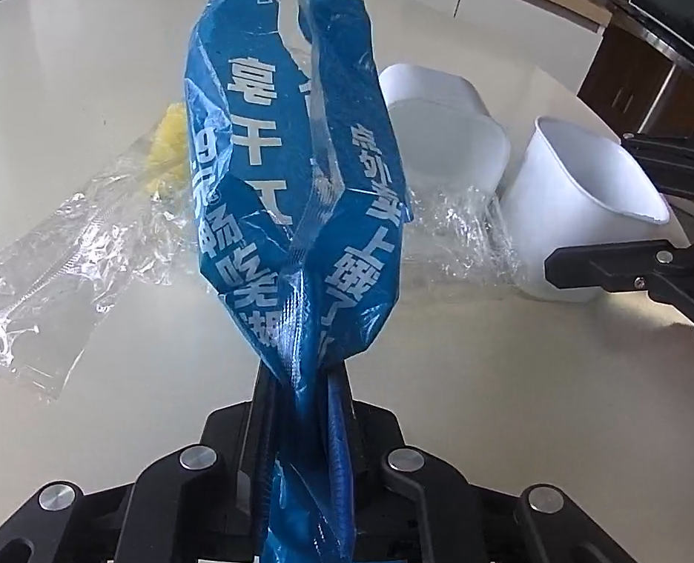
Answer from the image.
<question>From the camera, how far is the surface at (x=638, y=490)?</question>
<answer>0.150 m</answer>
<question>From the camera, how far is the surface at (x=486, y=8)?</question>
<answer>0.955 m</answer>
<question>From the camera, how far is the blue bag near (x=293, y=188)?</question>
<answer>0.112 m</answer>
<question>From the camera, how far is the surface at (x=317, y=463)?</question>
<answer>0.104 m</answer>
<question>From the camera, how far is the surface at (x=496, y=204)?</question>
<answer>0.193 m</answer>
